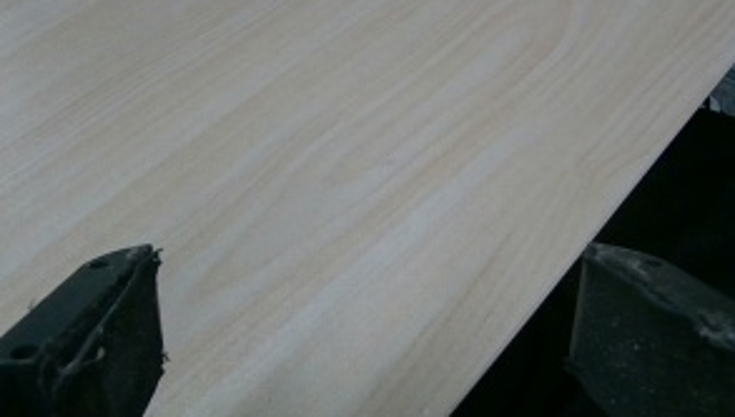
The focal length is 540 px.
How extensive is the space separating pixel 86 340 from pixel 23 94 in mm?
144

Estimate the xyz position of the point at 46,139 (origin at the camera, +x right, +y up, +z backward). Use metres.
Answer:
(-0.101, 0.022, -0.163)

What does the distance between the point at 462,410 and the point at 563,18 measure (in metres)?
0.151

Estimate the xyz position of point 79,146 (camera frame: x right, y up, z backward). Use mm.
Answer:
(-89, 19, -162)

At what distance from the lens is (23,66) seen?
183 millimetres

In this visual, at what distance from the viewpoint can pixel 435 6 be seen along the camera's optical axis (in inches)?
8.29

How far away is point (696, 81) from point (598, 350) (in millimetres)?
142

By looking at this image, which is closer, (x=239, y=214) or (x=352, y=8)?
(x=239, y=214)

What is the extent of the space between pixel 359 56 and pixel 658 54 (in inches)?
4.08

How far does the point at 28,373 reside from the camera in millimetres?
57

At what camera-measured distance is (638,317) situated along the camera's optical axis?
0.079 m

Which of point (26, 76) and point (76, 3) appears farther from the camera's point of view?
point (76, 3)

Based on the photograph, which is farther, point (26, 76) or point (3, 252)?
point (26, 76)

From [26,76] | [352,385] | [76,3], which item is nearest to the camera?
[352,385]

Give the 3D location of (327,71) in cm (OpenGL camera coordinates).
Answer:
(-1.4, 4.6, -18.6)

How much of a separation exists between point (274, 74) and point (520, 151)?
8.4 centimetres

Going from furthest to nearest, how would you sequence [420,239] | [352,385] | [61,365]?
[420,239], [352,385], [61,365]

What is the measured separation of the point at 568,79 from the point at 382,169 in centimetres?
7.5

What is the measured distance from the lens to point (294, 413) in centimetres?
11.9

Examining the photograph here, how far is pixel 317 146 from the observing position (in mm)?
166

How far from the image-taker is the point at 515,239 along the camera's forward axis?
5.88 inches

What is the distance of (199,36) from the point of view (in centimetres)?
19.5

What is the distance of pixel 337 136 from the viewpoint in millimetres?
169
